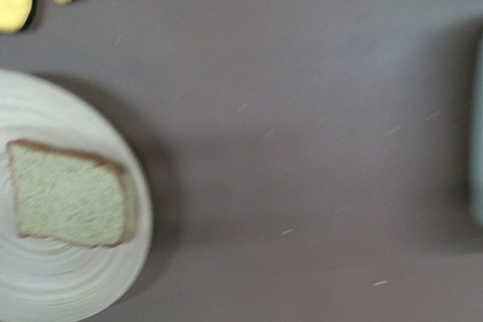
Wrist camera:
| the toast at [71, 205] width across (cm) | 14.1 |
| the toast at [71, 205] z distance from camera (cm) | 41.3 |
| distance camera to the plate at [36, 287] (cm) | 46.5 |
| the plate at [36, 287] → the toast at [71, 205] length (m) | 0.141 |
